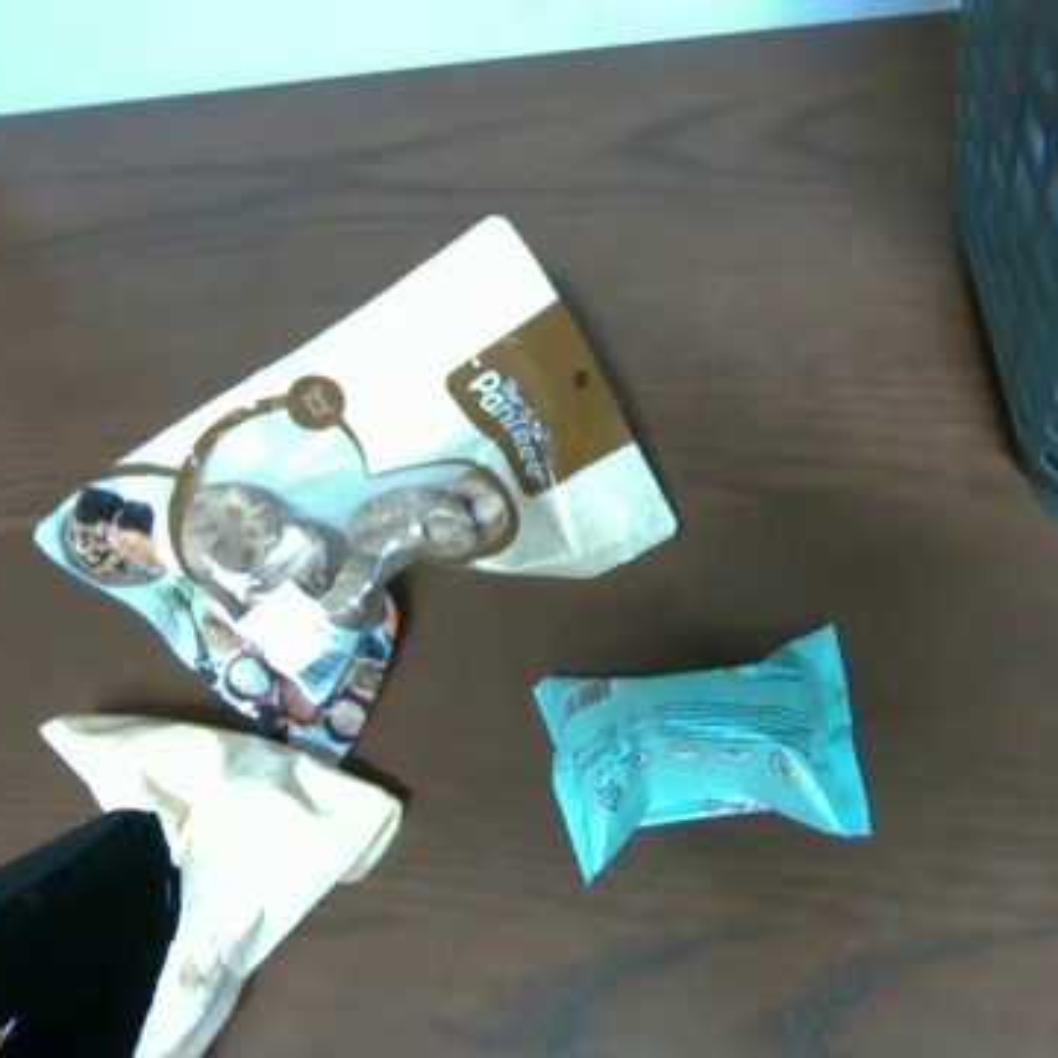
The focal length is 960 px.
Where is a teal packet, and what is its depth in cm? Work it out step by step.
Pixel: (724, 739)
Opposite edges: (557, 783), (849, 731)
Apparent span = √((849 − 557)² + (783 − 731)²) = 297 px
Actual span ≈ 11.0 cm
Distance from the camera = focal length × actual span / apparent span = 960 × 11.0 / 297 = 35.6 cm
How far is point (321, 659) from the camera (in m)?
0.398
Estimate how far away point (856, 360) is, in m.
0.466
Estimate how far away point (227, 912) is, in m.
0.352
